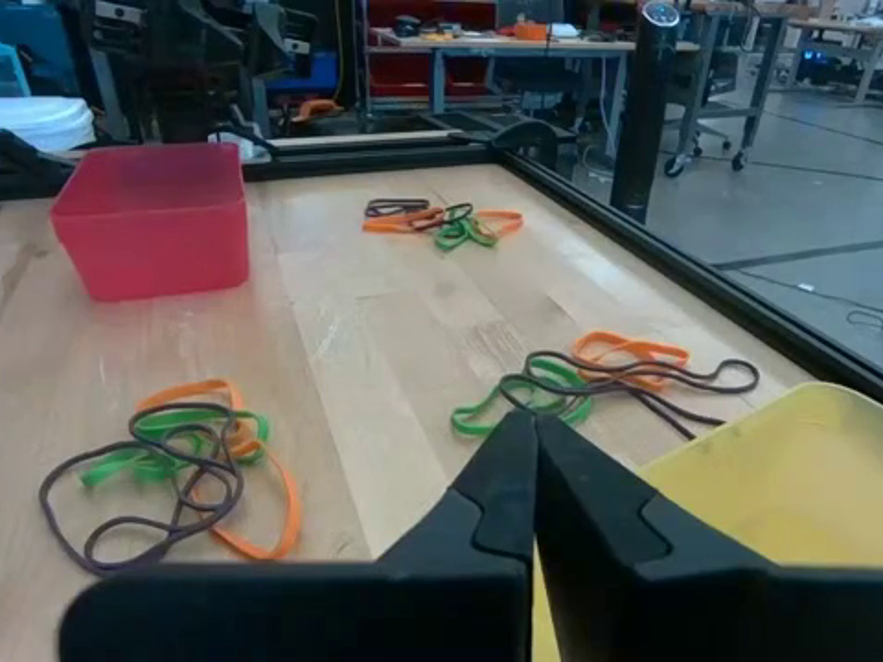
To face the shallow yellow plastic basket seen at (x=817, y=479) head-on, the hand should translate fourteen centimetres to the right and ten centimetres down.
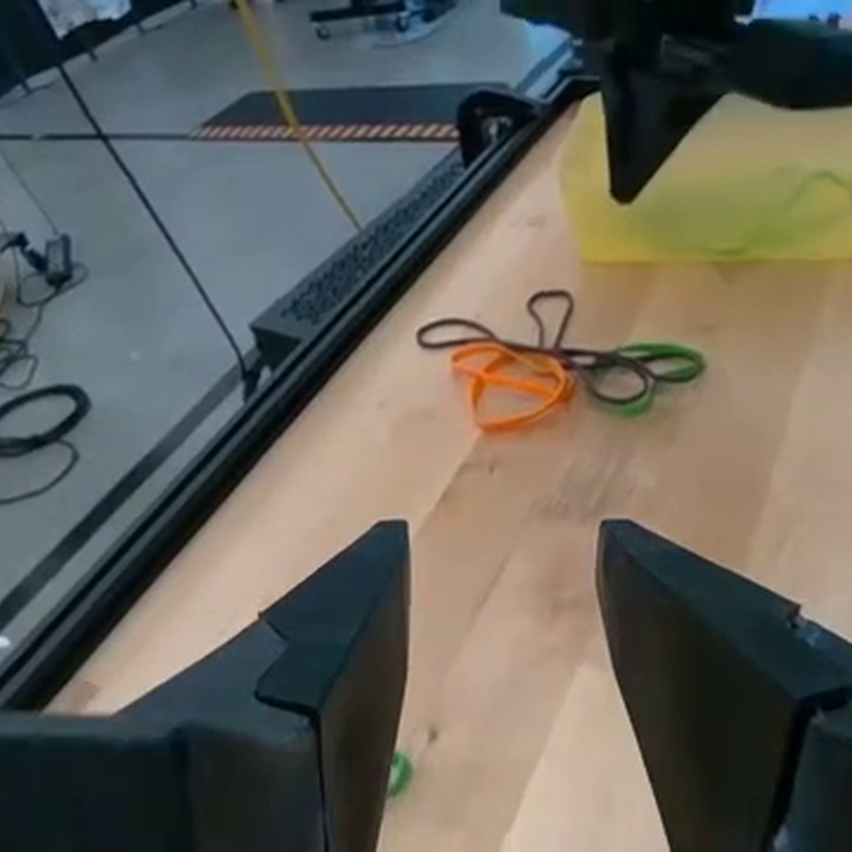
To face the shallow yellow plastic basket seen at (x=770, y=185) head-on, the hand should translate seventeen centimetres to the right and four centimetres up.
